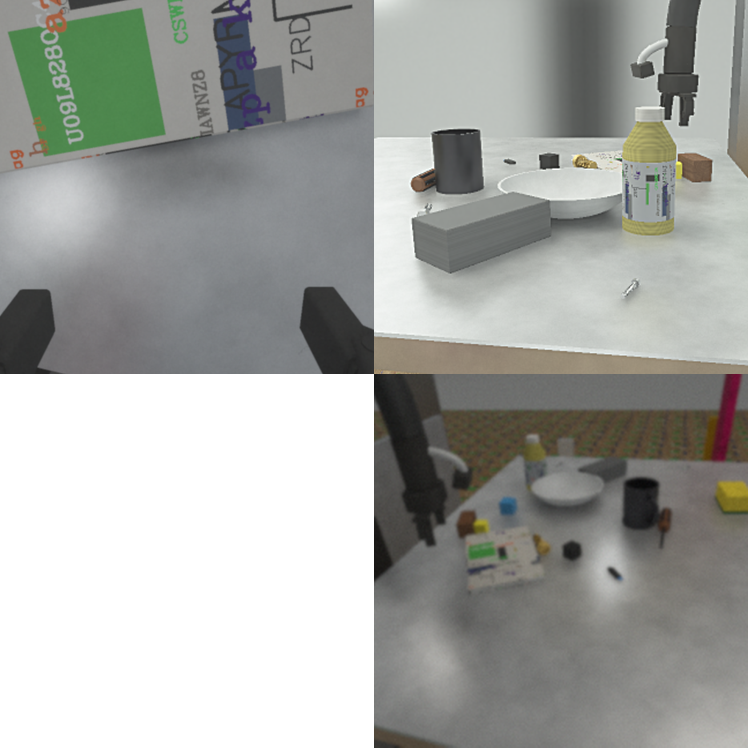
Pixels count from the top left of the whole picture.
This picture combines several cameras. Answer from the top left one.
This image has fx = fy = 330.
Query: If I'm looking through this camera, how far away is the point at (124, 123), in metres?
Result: 0.139
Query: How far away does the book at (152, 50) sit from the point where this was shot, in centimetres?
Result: 13.2
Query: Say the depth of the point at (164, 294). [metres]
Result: 0.174
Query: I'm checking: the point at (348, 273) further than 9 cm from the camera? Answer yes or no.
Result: Yes
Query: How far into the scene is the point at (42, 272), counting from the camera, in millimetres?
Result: 167
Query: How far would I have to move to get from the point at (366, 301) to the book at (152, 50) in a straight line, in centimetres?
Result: 17.0
